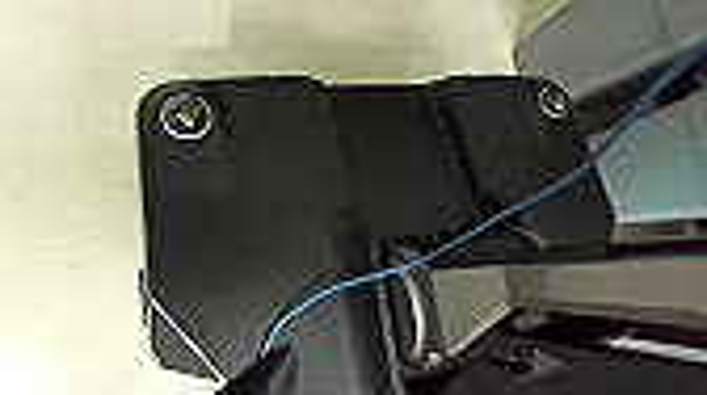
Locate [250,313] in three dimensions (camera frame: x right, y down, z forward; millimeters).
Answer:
(-105, 119, 391)

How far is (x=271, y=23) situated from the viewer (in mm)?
796

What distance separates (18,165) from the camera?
2.002 ft

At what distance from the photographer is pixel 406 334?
369 millimetres

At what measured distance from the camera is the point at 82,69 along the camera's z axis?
26.16 inches

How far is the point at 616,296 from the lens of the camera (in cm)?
21.9

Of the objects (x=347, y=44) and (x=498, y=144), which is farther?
(x=347, y=44)

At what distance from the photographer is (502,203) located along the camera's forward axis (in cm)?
51.9

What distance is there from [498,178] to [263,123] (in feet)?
1.07

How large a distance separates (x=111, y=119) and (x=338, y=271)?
20.44 inches

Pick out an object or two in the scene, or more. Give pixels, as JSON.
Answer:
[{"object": "thin blue cable", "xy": [477, 229]}]

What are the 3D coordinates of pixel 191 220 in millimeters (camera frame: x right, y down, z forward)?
(-172, 25, 407)

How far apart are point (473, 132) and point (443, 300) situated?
29.4 centimetres

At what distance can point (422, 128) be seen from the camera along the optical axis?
1.859 feet

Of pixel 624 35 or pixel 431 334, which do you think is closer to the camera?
pixel 431 334

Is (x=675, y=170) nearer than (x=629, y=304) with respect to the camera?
No

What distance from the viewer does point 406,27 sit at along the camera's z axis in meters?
0.91

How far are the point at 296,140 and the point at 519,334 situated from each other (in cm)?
31.0
